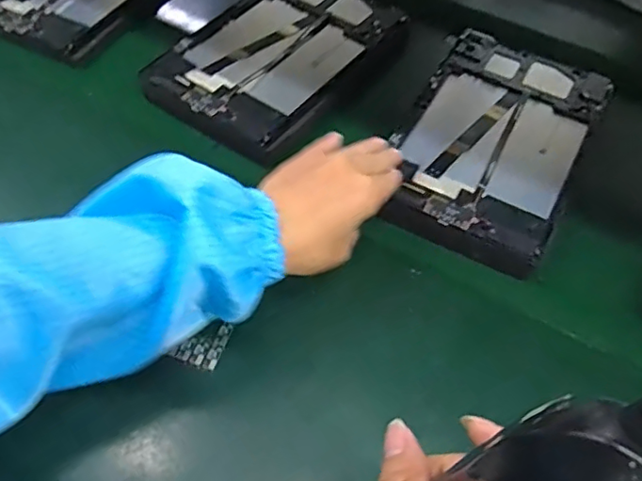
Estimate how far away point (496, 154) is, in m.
0.464
